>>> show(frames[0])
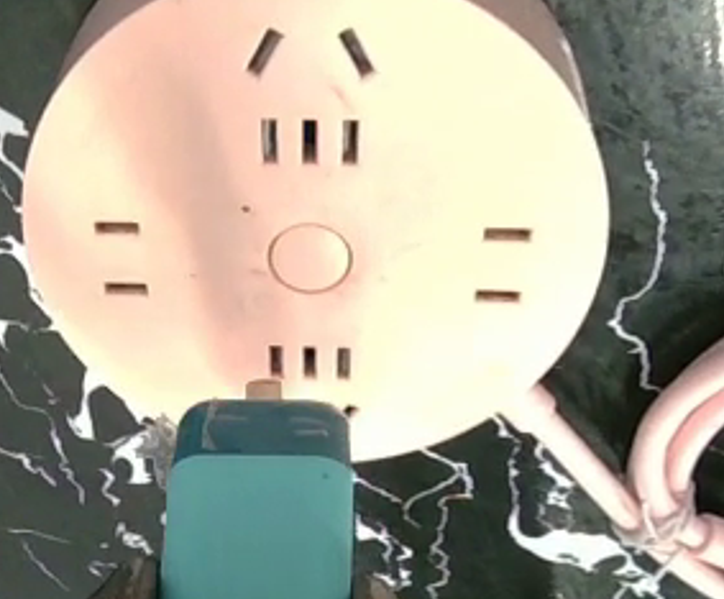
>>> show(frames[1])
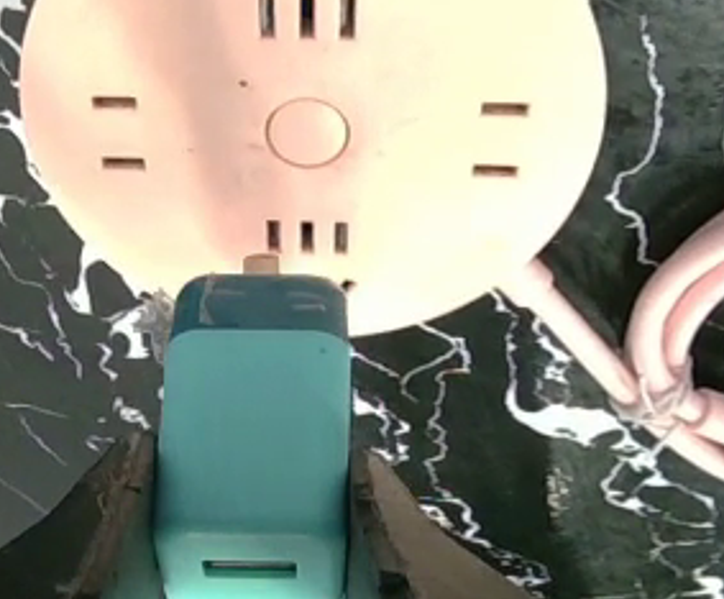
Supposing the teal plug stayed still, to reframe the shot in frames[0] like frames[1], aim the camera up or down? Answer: down
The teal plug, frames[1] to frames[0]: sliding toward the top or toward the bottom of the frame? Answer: toward the bottom
